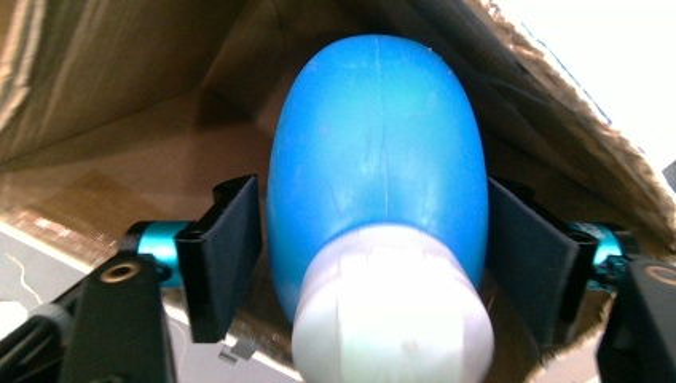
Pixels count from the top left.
What's the length of the vector from the blue bottle at pixel (375,144) to the surface at (208,233) (metres)?
0.038
What distance is there between the surface at (190,174) and the surface at (24,300) (metres)?
0.285
distance camera the surface at (211,297)
Measure in metres.
0.069
Would you say the blue bottle at pixel (375,144) sits under 0.033 m away from the camera?
no
How far does the surface at (179,150) lie from the point of view of this shot (metres)?
0.140
Please determine how far apart the surface at (179,150) and the surface at (391,101) are. Measure in metres.
0.099
Give me the depth of the surface at (391,101). Measure in metres.
0.077
